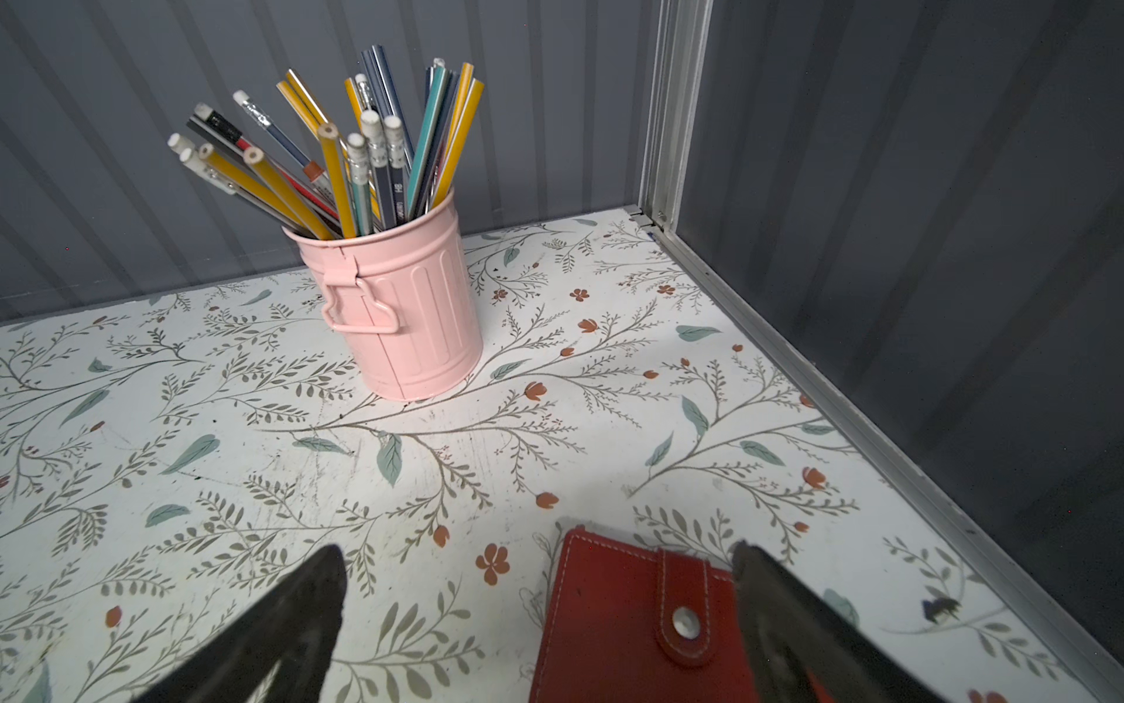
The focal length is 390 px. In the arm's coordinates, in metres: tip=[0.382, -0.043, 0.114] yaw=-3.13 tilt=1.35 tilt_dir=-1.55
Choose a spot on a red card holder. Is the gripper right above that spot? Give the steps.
Red card holder: pixel (618, 652)
Where the gripper would land: (547, 669)
Error right in the image ≈ 0.026 m
Error up in the image ≈ 0.004 m
Image right, in the arm's axes = (cos(yaw), sin(yaw)) = (cos(-3.13), sin(-3.13)) = (-1.000, -0.012)
Image up, in the arm's axes = (-sin(yaw), cos(yaw)) = (0.012, -1.000)
Move = error right × image right + error up × image up = 0.026 × (-1.000, -0.012) + 0.004 × (0.012, -1.000) = (-0.026, -0.004) m
Target = tip + move = (0.382, -0.043) + (-0.026, -0.004) = (0.356, -0.047) m
Length of the move = √((-0.026)² + (-0.004)²) = 0.026 m
Lined up (within 0.02 m)? 0.026 ≥ 0.02, so no
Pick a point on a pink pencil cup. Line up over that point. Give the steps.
Pink pencil cup: pixel (392, 279)
Where the gripper would land: (547, 669)
Error right in the image ≈ -0.077 m
Error up in the image ≈ 0.142 m
Image right, in the arm's axes = (cos(yaw), sin(yaw)) = (cos(-3.13), sin(-3.13)) = (-1.000, -0.012)
Image up, in the arm's axes = (-sin(yaw), cos(yaw)) = (0.012, -1.000)
Move = error right × image right + error up × image up = -0.077 × (-1.000, -0.012) + 0.142 × (0.012, -1.000) = (0.079, -0.141) m
Target = tip + move = (0.382, -0.043) + (0.079, -0.141) = (0.461, -0.184) m
Length of the move = √(0.079² + (-0.141)²) = 0.162 m
Already lined up (within 0.02 m)? 0.162 ≥ 0.02, so no
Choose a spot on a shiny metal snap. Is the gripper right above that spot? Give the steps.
Shiny metal snap: pixel (685, 621)
Where the gripper would land: (547, 669)
Error right in the image ≈ 0.053 m
Error up in the image ≈ 0.011 m
Image right, in the arm's axes = (cos(yaw), sin(yaw)) = (cos(-3.13), sin(-3.13)) = (-1.000, -0.012)
Image up, in the arm's axes = (-sin(yaw), cos(yaw)) = (0.012, -1.000)
Move = error right × image right + error up × image up = 0.053 × (-1.000, -0.012) + 0.011 × (0.012, -1.000) = (-0.053, -0.012) m
Target = tip + move = (0.382, -0.043) + (-0.053, -0.012) = (0.329, -0.055) m
Length of the move = √((-0.053)² + (-0.012)²) = 0.054 m
Lined up (within 0.02 m)? 0.054 ≥ 0.02, so no
